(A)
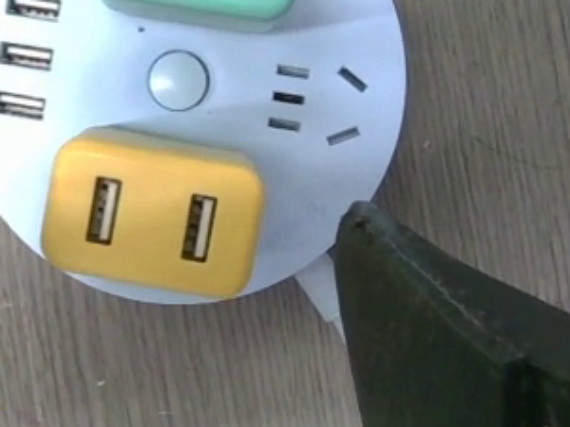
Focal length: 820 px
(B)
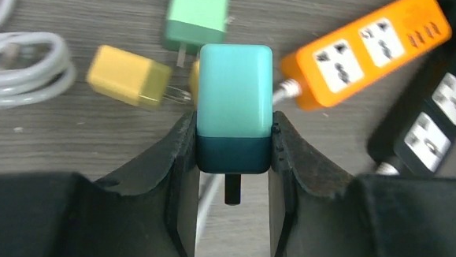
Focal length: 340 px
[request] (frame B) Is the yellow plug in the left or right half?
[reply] left
